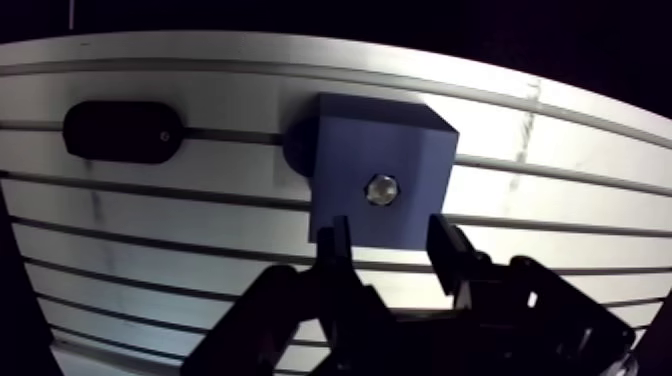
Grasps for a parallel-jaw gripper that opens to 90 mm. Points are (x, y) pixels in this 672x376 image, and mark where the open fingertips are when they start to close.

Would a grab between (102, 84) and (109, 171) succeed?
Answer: Yes

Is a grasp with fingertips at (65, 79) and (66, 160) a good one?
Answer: No

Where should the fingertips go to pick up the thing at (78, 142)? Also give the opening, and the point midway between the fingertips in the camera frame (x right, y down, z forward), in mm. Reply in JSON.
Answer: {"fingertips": [[121, 87], [125, 171]], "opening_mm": 67, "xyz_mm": [-150, -46, 259]}

